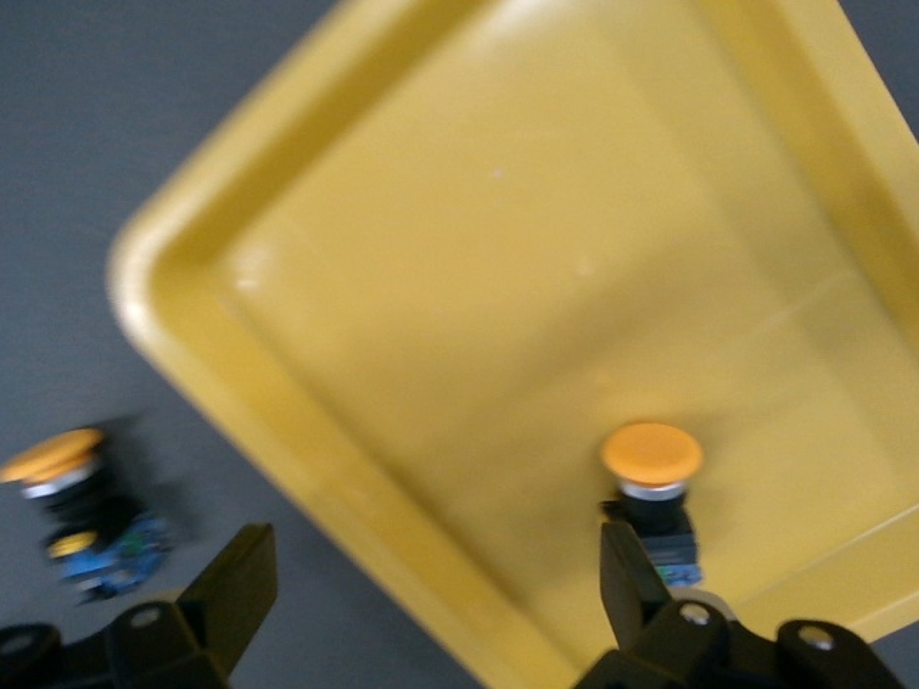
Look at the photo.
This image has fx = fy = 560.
What's the grasp width for the yellow button near (646,452)?

4 cm

Estimate the camera's range to the yellow button near (646,452).

23 cm

